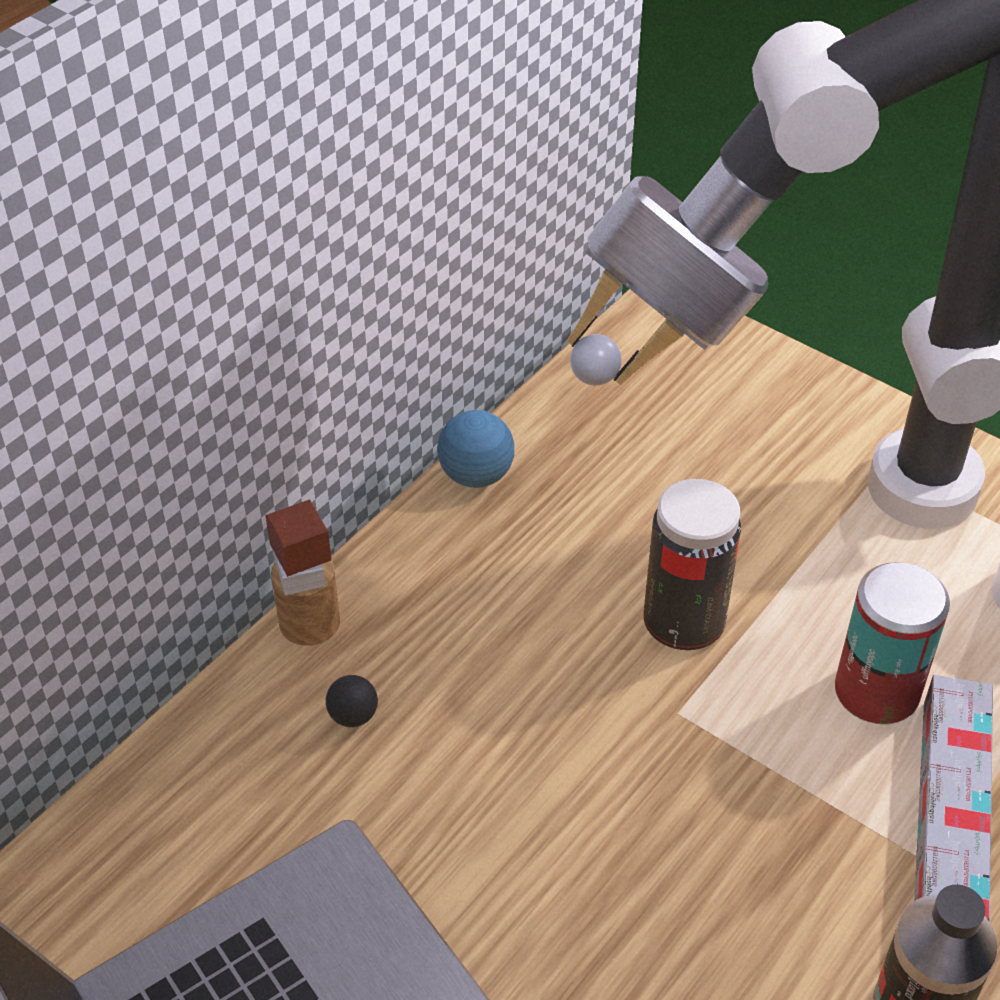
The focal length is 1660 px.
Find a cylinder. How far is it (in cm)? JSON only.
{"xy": [308, 610], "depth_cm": 128.9}
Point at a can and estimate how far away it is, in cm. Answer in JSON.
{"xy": [891, 642], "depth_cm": 119.4}
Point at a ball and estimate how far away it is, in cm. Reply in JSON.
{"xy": [351, 701], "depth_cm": 124.3}
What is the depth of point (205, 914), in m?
1.151
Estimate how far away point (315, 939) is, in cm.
113.8
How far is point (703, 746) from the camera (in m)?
1.259
